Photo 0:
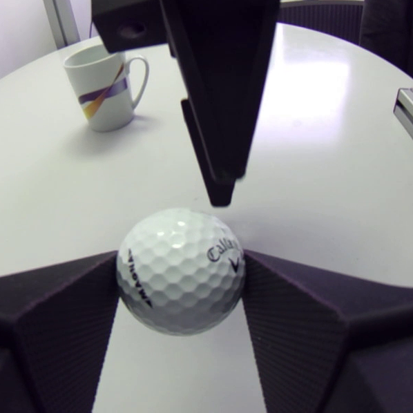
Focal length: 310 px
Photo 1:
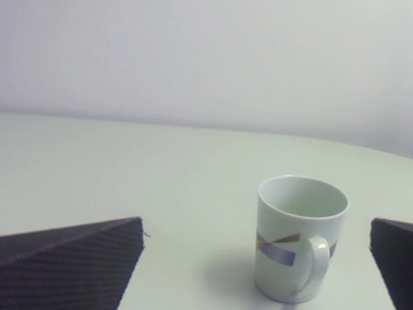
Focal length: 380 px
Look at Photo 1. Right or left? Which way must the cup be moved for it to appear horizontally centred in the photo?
left
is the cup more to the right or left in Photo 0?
left
